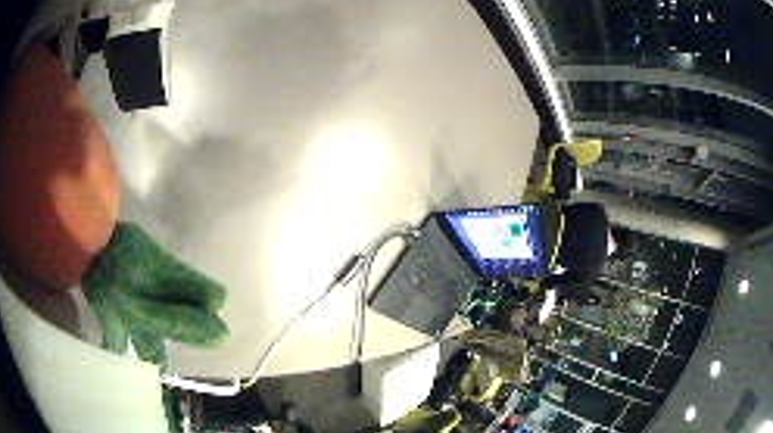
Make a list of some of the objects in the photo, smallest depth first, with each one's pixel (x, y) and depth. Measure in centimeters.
- white cable: [356, 341], 46.3 cm
- laptop: [425, 288], 56.3 cm
- yellow chair: [494, 387], 233.6 cm

